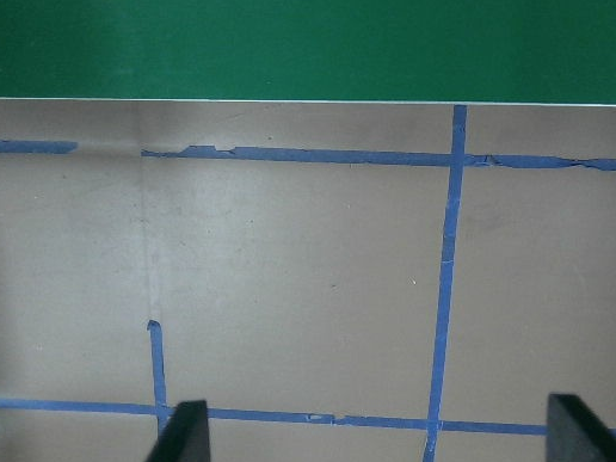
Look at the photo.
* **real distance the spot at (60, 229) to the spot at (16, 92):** 0.142 meters
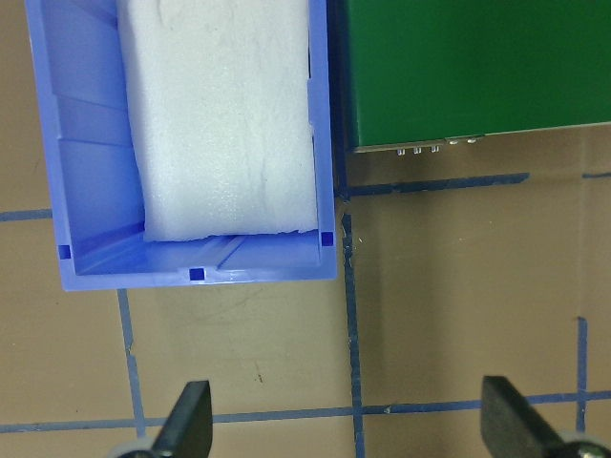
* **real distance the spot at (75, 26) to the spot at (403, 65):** 0.258 meters
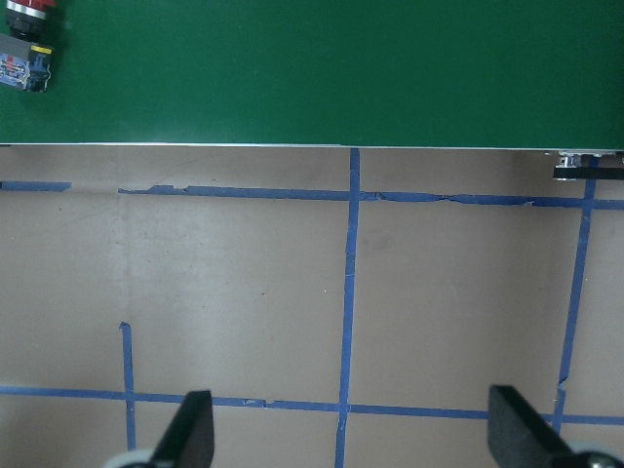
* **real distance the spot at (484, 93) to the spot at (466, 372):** 0.298 meters
